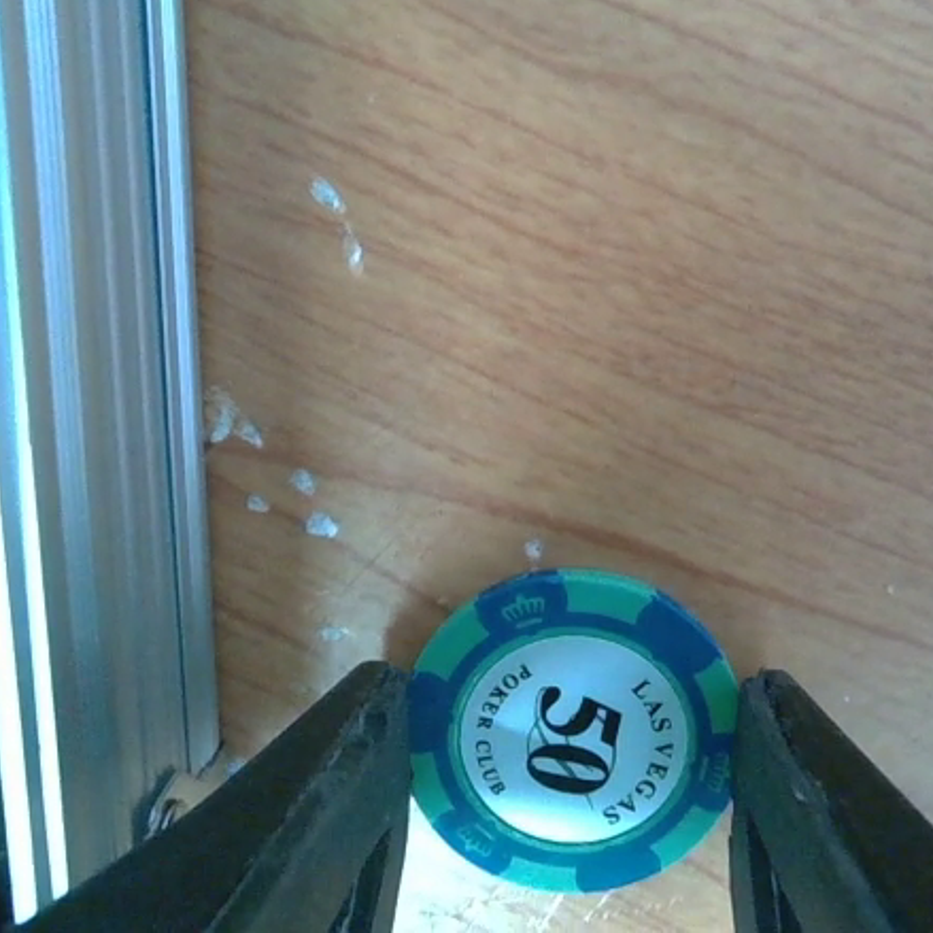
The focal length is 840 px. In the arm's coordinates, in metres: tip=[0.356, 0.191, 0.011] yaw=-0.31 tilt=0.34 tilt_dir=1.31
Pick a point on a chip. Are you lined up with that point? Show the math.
Chip: pixel (574, 700)
Going straight down, the gripper lands at: (579, 702)
Error right in the image: about 0.000 m
Error up in the image: about 0.001 m
Image right, in the arm's axes = (cos(yaw), sin(yaw)) = (cos(-0.31), sin(-0.31)) = (0.952, -0.305)
Image up, in the arm's axes = (-sin(yaw), cos(yaw)) = (0.305, 0.952)
Move = error right * image right + error up * image up = 0.000 * (0.952, -0.305) + 0.001 * (0.305, 0.952) = (0.000, 0.001) m
Target = tip + move = (0.356, 0.191) + (0.000, 0.001) = (0.356, 0.192) m
Length of the move = sqrt(0.000^2 + 0.001^2) = 0.001 m
Lined up (within 0.02 m)? 0.001 < 0.02, so yes
